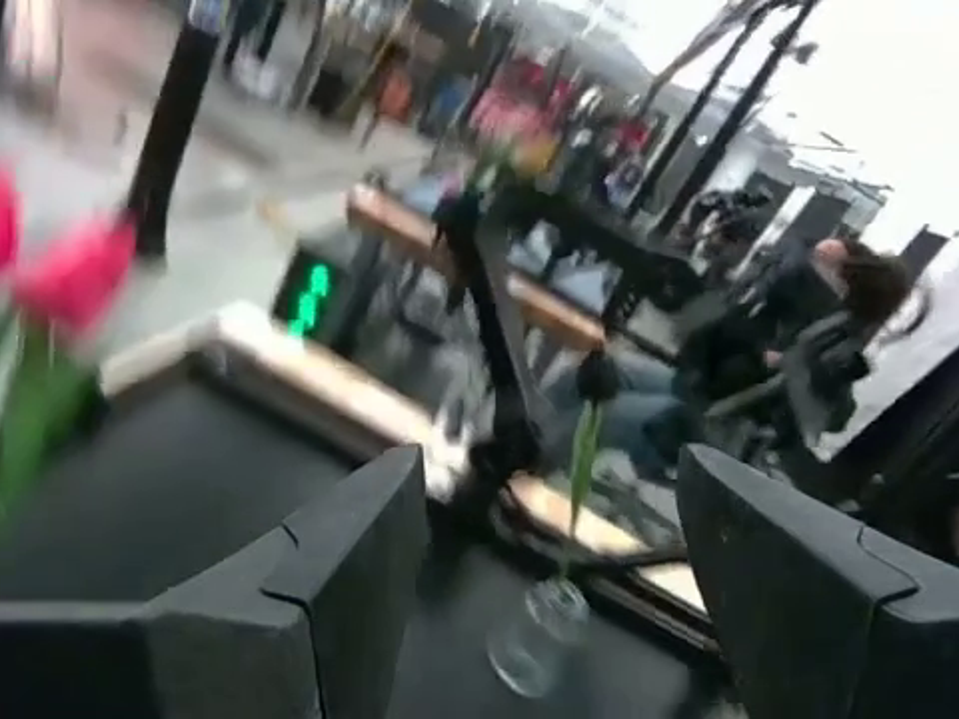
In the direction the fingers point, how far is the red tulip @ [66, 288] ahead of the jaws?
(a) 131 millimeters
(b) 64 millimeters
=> (a) 131 millimeters
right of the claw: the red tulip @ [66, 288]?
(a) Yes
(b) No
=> (b) No
